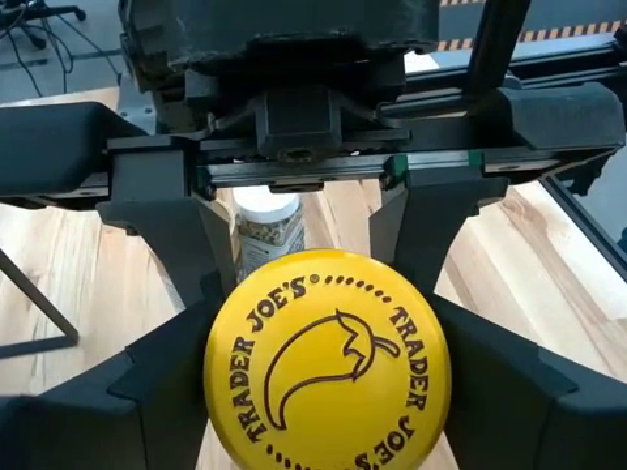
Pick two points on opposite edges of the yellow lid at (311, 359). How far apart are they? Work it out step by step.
Real size: about 4.6 cm
Edges: (205, 359), (448, 359)
Size in pixels = 448 - 205 = 243 px
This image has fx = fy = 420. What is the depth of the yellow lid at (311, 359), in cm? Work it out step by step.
Distance = focal length * real size / size in pixels = 420 * 4.6 / 243 = 8.0 cm
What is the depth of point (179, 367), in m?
0.072
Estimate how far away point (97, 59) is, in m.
2.248
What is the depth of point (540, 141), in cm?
10.9
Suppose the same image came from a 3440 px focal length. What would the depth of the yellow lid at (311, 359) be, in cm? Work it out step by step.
Distance = focal length * real size / size in pixels = 3440 * 4.6 / 243 = 65.1 cm
